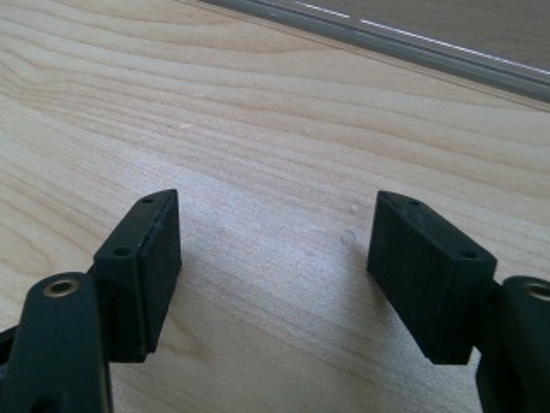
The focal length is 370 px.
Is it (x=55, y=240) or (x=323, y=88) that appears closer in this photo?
(x=55, y=240)

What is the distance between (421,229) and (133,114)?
10.6 cm

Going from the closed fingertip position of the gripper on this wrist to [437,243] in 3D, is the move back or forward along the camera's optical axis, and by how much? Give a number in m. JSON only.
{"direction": "back", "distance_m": 0.039}

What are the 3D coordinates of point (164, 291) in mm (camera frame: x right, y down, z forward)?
(-24, 18, 78)

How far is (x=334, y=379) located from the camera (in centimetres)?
9.6

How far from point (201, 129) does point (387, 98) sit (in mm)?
71

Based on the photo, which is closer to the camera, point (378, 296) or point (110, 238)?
point (110, 238)

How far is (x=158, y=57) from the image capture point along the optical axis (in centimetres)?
14.8

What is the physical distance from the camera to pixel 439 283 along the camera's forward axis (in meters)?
0.072

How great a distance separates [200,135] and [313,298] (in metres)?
0.068

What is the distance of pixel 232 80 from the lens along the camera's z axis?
0.144m

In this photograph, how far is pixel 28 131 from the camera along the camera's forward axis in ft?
0.415

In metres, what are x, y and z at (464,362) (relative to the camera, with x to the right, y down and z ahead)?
(0.035, 0.029, 0.071)

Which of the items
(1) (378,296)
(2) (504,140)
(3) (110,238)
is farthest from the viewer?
(2) (504,140)

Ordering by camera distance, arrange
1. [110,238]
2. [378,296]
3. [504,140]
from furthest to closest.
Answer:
[504,140] → [378,296] → [110,238]

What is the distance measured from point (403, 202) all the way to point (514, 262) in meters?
0.051

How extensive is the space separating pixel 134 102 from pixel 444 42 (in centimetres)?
12.9

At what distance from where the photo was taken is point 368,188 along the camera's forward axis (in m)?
0.124

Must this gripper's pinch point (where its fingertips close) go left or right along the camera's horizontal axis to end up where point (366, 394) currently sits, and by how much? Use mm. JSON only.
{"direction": "right", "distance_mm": 23}

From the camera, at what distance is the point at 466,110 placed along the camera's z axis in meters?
0.144

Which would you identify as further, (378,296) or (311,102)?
(311,102)

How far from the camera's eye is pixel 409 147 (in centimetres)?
13.4

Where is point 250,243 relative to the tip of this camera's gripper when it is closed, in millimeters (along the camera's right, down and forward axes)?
(-7, 5, -1)

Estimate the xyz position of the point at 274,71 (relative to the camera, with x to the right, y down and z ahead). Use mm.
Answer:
(-1, -53, 148)

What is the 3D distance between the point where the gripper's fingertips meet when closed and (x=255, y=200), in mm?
12

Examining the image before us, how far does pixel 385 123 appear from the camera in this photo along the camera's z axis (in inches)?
5.45
